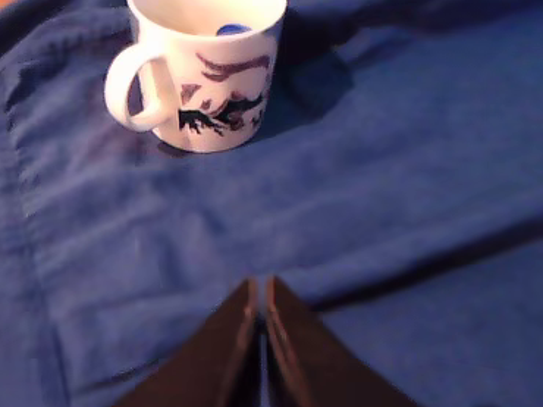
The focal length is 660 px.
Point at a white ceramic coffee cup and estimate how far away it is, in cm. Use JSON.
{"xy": [206, 52], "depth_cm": 32.0}
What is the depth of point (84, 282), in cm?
29.7
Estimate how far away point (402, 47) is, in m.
0.44
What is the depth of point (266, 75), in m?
0.35
